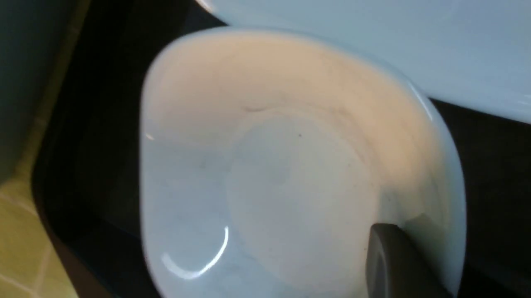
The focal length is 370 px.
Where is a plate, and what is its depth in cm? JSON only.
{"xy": [297, 148], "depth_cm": 13.3}
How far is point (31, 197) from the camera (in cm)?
18.4
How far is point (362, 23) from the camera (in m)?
0.139
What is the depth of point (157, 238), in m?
0.144
